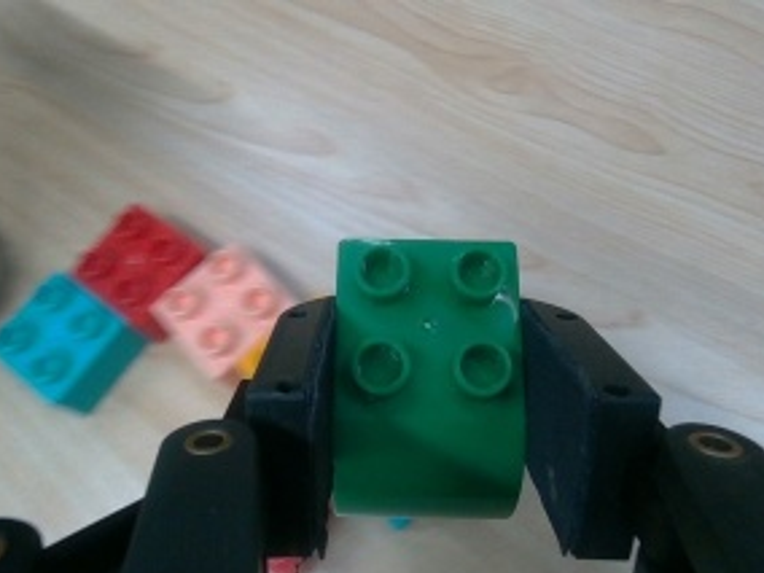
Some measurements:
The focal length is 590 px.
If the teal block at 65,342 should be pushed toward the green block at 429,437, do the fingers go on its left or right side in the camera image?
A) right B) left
B) left
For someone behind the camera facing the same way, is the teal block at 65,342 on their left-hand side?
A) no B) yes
B) yes
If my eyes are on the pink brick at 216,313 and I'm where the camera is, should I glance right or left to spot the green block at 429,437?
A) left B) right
B) right
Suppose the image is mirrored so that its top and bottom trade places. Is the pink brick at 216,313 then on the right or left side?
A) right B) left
B) left
